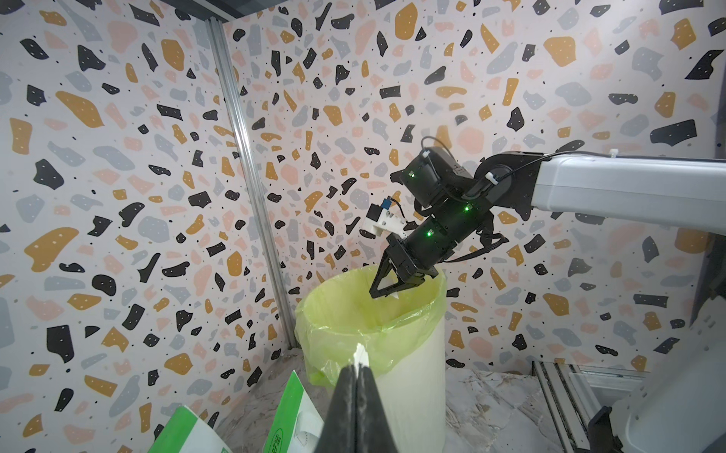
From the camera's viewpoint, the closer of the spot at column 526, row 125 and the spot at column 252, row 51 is the spot at column 526, row 125.
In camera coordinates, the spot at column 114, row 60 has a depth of 499 millimeters.
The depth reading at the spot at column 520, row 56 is 522 millimeters.
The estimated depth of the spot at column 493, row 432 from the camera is 499 millimeters.
